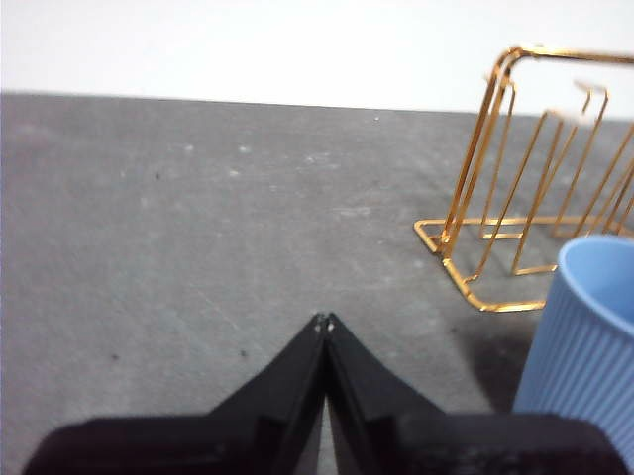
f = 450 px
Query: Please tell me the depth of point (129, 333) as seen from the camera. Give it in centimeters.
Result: 27.8 cm.
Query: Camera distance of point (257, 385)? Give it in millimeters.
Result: Roughly 89 mm.
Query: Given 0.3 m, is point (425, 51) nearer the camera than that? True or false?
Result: false
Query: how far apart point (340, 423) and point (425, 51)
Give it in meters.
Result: ~0.734 m
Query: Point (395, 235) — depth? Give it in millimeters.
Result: 415 mm or so.
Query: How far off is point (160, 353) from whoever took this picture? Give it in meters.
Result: Estimated at 0.268 m.
